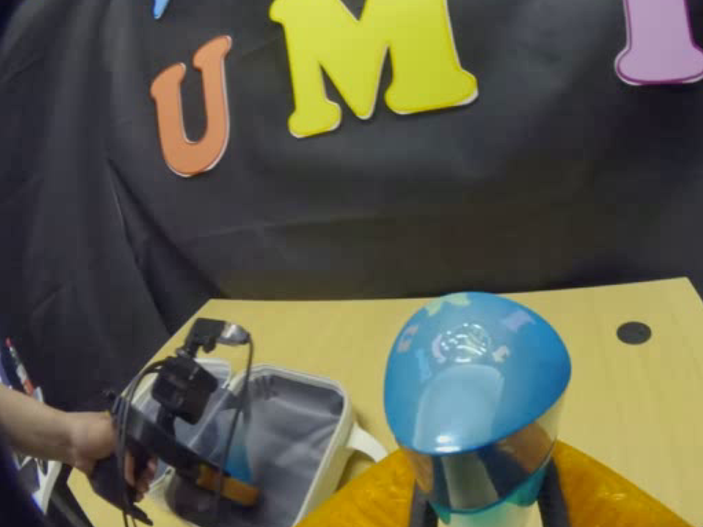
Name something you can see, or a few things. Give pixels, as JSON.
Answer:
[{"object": "wooden table", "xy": [692, 428]}, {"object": "suitcase", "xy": [292, 428]}]

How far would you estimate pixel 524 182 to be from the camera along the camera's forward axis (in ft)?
2.387

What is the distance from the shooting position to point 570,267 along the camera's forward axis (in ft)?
2.544

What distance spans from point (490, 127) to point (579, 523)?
730 mm

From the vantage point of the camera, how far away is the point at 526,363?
8.0cm

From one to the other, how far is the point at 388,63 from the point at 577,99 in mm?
333

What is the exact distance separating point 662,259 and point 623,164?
0.225 metres

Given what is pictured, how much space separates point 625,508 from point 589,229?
0.753 meters

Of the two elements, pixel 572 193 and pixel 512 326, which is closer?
pixel 512 326

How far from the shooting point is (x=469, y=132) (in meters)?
0.725

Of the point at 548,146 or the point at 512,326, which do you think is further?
the point at 548,146

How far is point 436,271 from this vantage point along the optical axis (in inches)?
35.22

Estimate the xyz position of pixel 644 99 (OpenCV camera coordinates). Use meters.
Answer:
(0.455, -0.318, 0.580)

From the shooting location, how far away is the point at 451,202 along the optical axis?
80.3cm

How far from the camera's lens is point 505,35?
62.6 cm

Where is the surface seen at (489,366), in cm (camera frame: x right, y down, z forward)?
(2.5, 2.2, 8.0)

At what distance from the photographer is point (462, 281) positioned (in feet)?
2.894

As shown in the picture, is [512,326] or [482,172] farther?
[482,172]
